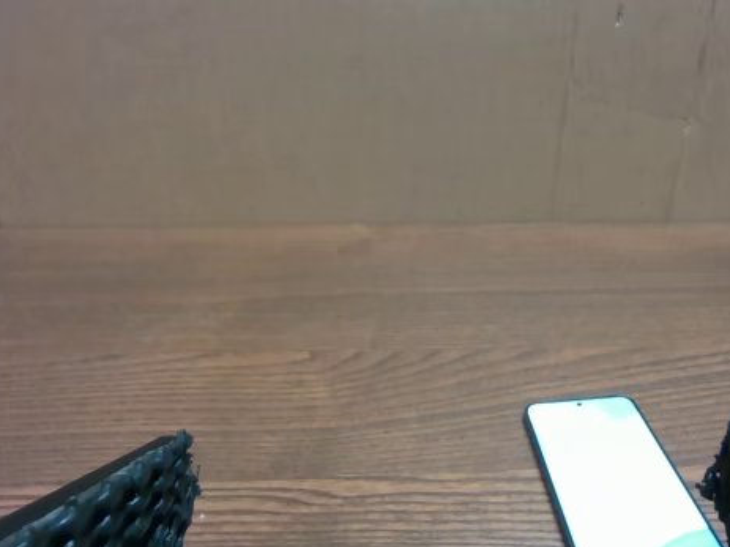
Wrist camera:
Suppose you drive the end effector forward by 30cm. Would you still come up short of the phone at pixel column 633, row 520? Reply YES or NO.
NO

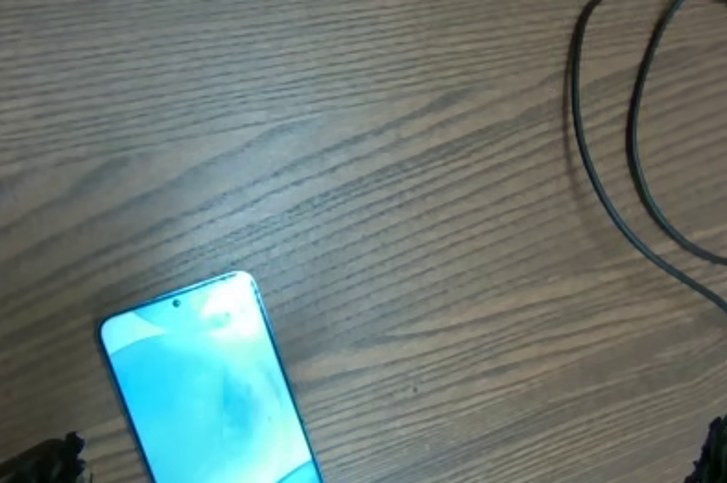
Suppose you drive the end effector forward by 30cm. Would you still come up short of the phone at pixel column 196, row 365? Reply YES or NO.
NO

